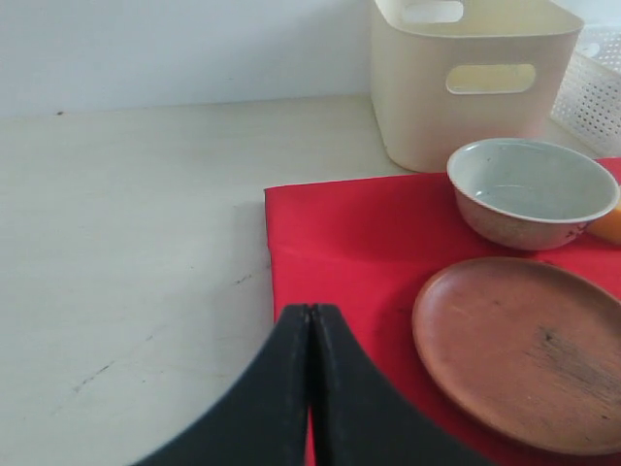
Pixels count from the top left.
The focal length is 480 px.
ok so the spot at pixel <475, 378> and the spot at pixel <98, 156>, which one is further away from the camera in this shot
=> the spot at pixel <98, 156>
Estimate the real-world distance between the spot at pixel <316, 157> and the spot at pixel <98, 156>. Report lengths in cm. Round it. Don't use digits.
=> twenty-five centimetres
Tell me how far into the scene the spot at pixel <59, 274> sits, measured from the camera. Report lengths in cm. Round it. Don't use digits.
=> thirty-nine centimetres
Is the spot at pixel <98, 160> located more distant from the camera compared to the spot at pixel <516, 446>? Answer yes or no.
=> yes
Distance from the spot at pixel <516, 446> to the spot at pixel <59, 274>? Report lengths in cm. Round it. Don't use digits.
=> thirty-five centimetres
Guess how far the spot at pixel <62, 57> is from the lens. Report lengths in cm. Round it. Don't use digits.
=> sixty centimetres
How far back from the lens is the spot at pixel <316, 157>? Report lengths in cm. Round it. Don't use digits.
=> fifty-three centimetres
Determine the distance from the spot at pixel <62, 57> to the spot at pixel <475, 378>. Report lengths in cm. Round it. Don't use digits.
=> fifty-nine centimetres
